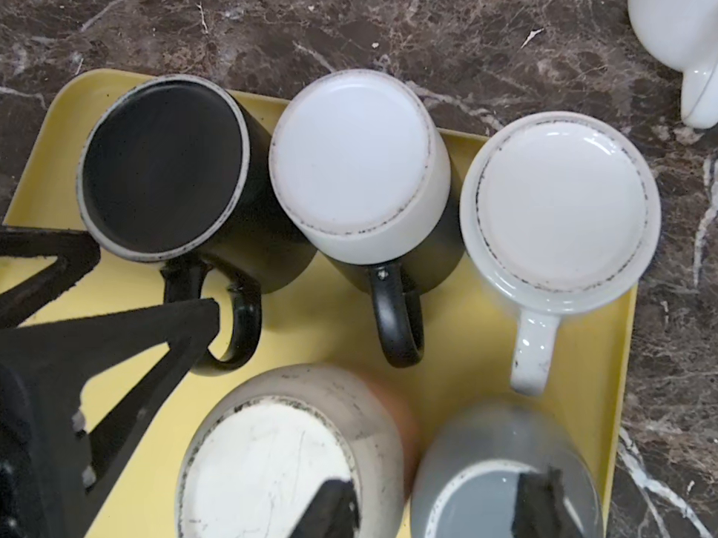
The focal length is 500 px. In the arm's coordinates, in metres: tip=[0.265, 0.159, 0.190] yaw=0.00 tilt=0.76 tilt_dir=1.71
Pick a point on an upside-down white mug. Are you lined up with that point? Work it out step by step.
Upside-down white mug: pixel (560, 206)
Going straight down, the gripper lands at: (462, 441)
Error right in the image ≈ 0.042 m
Error up in the image ≈ 0.083 m
Image right, in the arm's axes = (cos(yaw), sin(yaw)) = (cos(0.00), sin(0.00)) = (1.000, 0.000)
Image up, in the arm's axes = (-sin(yaw), cos(yaw)) = (0.000, 1.000)
Move = error right × image right + error up × image up = 0.042 × (1.000, 0.000) + 0.083 × (0.000, 1.000) = (0.042, 0.083) m
Target = tip + move = (0.265, 0.159) + (0.042, 0.083) = (0.307, 0.242) m
Length of the move = √(0.042² + 0.083²) = 0.093 m
Lined up (within 0.02 m)? 0.093 ≥ 0.02, so no
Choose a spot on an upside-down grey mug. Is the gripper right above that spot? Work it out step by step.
Upside-down grey mug: pixel (493, 495)
Going straight down, the gripper lands at: (462, 441)
Error right in the image ≈ 0.011 m
Error up in the image ≈ -0.014 m
Image right, in the arm's axes = (cos(yaw), sin(yaw)) = (cos(0.00), sin(0.00)) = (1.000, 0.000)
Image up, in the arm's axes = (-sin(yaw), cos(yaw)) = (0.000, 1.000)
Move = error right × image right + error up × image up = 0.011 × (1.000, 0.000) + (-0.014) × (0.000, 1.000) = (0.011, -0.014) m
Target = tip + move = (0.265, 0.159) + (0.011, -0.014) = (0.276, 0.145) m
Length of the move = √(0.011² + (-0.014)²) = 0.018 m
Lined up (within 0.02 m)? 0.018 < 0.02, so yes
